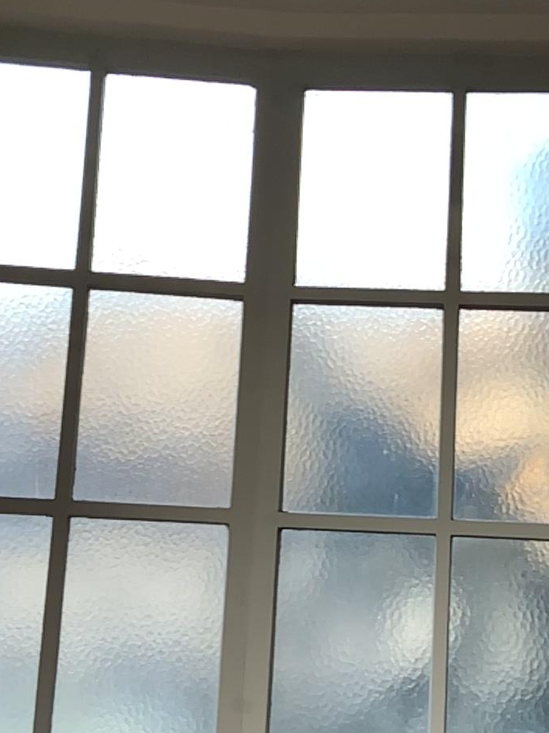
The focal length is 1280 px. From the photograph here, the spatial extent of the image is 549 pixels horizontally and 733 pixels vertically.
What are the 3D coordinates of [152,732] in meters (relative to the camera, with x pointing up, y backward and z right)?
(-1.05, -3.68, -0.35)

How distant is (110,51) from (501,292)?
1428 mm

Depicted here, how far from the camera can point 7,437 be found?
386cm

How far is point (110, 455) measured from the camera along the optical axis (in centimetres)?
385

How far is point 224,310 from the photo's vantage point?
3950 millimetres

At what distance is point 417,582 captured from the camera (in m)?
3.73

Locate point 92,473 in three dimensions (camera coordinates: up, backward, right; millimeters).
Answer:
(-318, -3842, -540)

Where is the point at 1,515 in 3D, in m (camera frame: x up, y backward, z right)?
(-0.44, -3.81, -0.80)

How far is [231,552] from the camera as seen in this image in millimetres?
3803

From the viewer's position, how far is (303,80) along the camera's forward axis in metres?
4.03

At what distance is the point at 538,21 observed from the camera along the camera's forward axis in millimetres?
3800

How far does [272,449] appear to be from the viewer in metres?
3.86

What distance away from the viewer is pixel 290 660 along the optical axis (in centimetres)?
373
